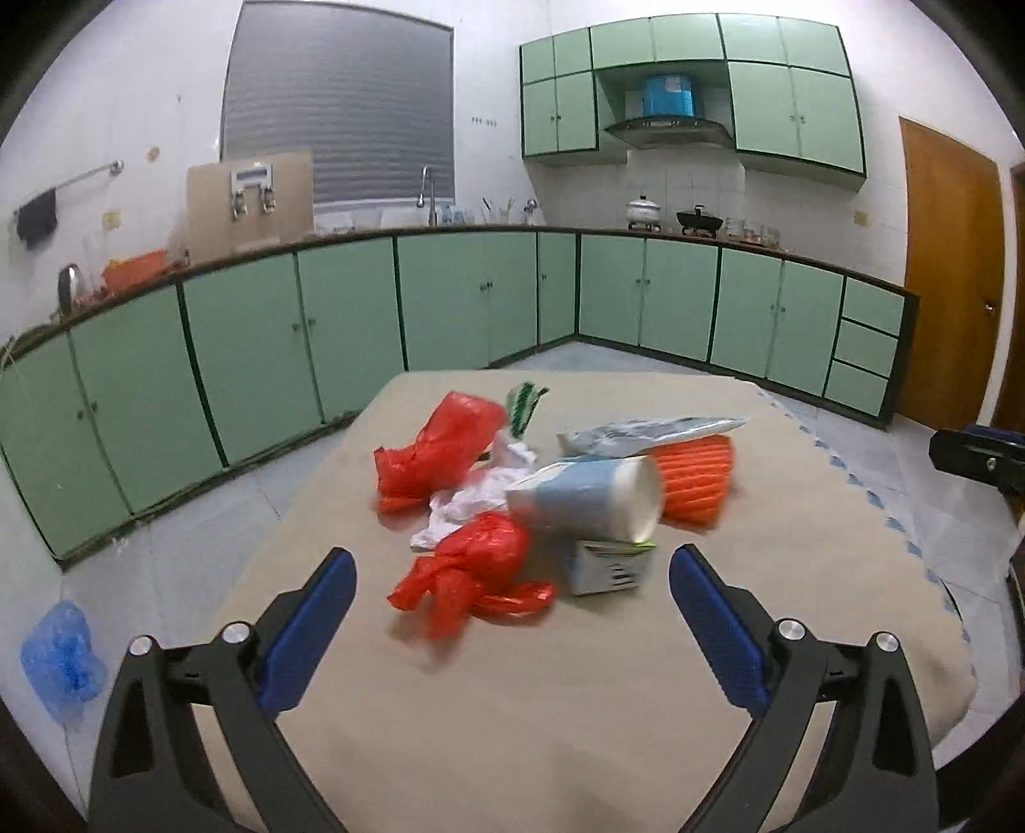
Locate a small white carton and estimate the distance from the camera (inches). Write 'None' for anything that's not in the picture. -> (609, 568), 8 in
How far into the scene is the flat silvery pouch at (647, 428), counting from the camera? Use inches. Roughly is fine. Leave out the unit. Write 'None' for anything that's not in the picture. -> 12
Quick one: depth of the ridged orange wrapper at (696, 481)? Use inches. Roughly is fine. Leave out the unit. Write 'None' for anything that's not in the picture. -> 10
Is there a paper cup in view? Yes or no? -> yes
